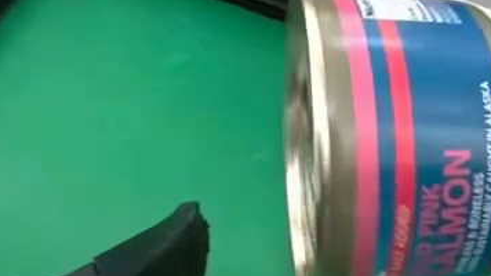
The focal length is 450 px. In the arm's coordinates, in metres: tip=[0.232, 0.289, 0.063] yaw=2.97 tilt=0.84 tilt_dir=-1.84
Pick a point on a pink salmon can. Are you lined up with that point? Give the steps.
Pink salmon can: pixel (403, 145)
Going straight down, the gripper lands at: (351, 227)
Gap right in the picture ~ 0.004 m
Gap up in the picture ~ 0.005 m
Picture right, in the arm's axes = (cos(yaw), sin(yaw)) = (cos(2.97), sin(2.97)) = (-0.985, 0.171)
Picture up, in the arm's axes = (-sin(yaw), cos(yaw)) = (-0.171, -0.985)
Move = gap right * picture right + gap up * picture up = 0.004 * (-0.985, 0.171) + 0.005 * (-0.171, -0.985) = (-0.005, -0.004) m
Goal = tip + move = (0.232, 0.289) + (-0.005, -0.004) = (0.227, 0.285) m
Distance to move = sqrt((-0.005)**2 + (-0.004)**2) = 0.006 m
Lined up (within 0.02 m)? 0.006 < 0.02, so yes
